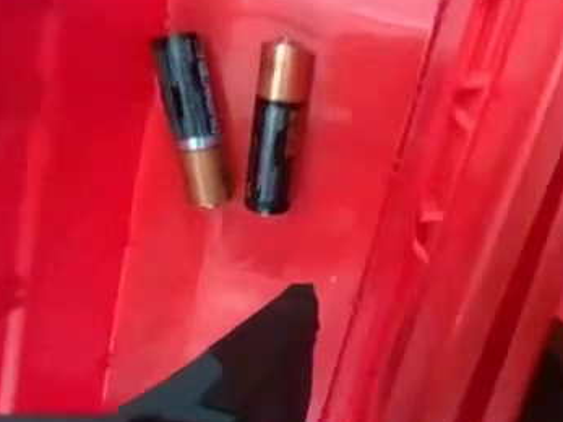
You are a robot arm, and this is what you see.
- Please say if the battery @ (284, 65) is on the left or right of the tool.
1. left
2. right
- 1. left
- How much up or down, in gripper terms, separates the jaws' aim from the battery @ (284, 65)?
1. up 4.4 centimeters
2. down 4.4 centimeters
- 1. up 4.4 centimeters
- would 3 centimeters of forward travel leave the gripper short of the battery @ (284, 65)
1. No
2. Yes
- 2. Yes
